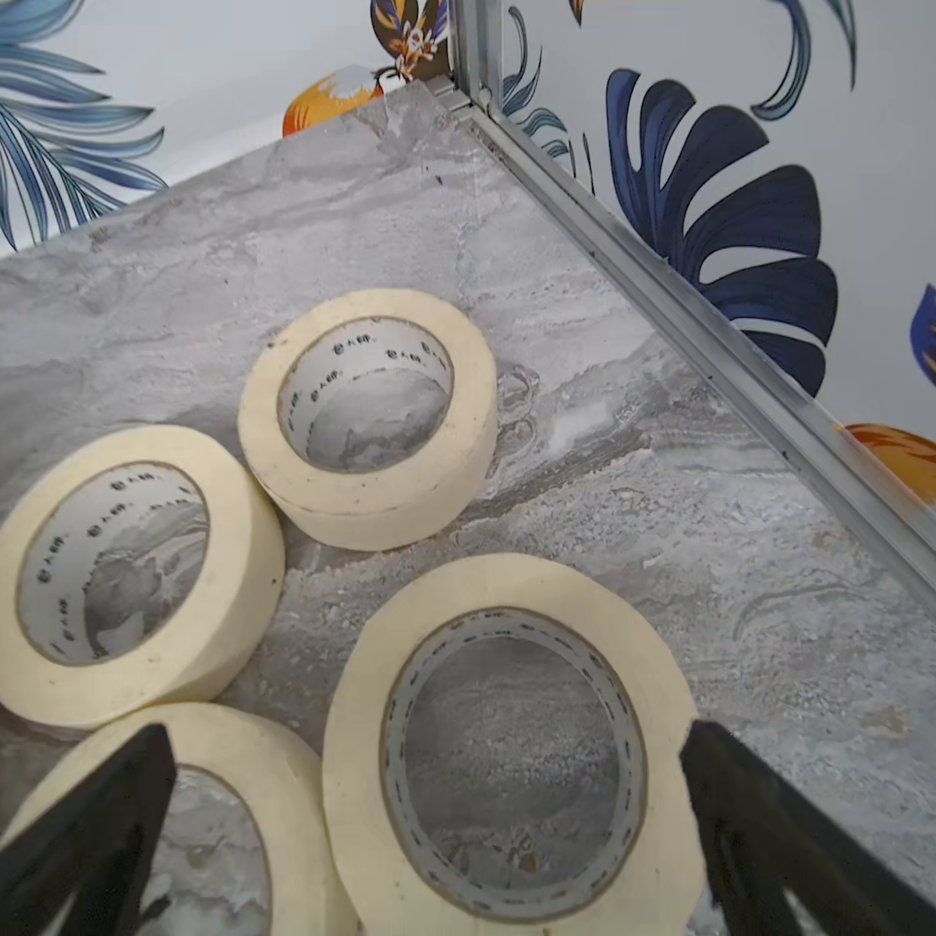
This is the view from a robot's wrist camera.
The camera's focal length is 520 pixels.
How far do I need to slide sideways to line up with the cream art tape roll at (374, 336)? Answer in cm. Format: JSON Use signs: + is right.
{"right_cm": -3.4}
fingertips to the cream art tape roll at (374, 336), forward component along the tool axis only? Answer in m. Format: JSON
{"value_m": 0.202}
